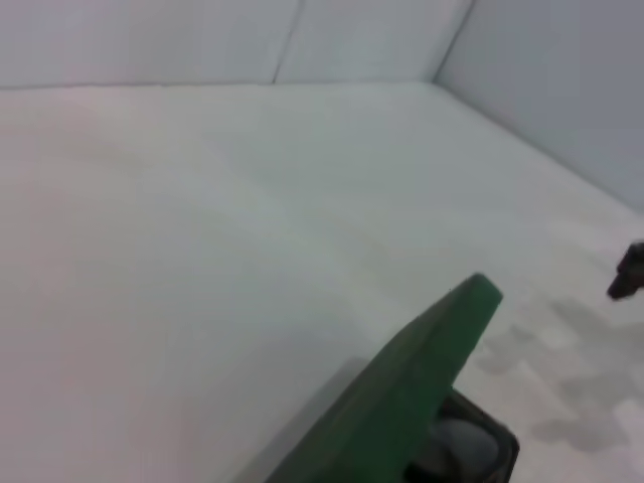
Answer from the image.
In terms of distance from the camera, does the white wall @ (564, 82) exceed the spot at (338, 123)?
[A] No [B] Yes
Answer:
[B]
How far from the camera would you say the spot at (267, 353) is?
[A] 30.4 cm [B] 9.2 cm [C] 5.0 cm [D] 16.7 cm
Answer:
[A]
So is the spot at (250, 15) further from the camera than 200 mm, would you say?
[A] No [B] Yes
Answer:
[B]
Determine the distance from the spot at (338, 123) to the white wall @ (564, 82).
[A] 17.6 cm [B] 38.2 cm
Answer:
[B]
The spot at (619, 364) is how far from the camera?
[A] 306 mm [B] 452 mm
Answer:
[B]
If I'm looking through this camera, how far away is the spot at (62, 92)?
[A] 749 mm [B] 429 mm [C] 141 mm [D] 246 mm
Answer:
[B]
